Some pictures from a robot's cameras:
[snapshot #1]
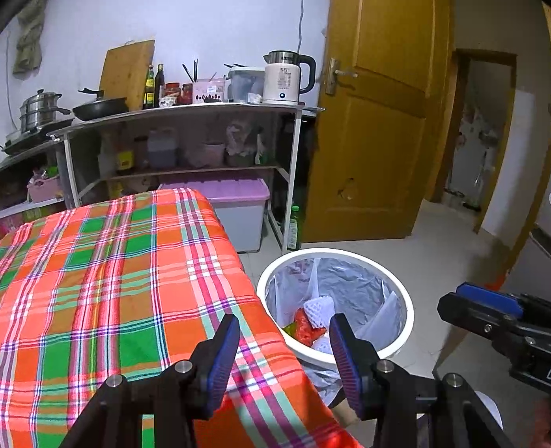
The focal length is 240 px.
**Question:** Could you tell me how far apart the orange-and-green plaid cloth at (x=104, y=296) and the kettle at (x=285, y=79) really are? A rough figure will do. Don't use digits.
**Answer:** Nine hundred eight millimetres.

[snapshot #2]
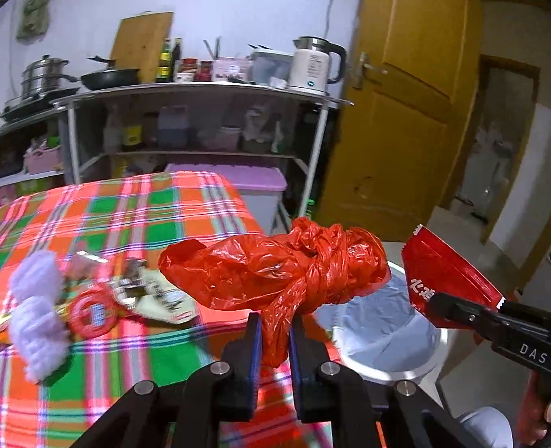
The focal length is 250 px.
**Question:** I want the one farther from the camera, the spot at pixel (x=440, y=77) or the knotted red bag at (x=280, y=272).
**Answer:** The spot at pixel (x=440, y=77).

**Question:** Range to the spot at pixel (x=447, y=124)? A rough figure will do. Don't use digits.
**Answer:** One thousand eighty-nine millimetres.

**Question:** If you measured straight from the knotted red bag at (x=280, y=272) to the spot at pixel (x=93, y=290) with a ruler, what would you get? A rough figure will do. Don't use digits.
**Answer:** One hundred sixty-seven millimetres.

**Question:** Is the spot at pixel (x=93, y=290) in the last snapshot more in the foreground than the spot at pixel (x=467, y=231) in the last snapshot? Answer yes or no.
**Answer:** Yes.

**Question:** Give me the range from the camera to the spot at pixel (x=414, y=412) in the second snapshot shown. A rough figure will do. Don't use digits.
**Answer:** Forty-six millimetres.

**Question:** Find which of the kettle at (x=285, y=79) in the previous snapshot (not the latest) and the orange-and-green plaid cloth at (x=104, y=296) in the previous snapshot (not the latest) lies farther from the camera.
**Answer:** The kettle.

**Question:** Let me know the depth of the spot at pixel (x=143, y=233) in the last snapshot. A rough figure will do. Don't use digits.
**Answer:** Three hundred nine millimetres.

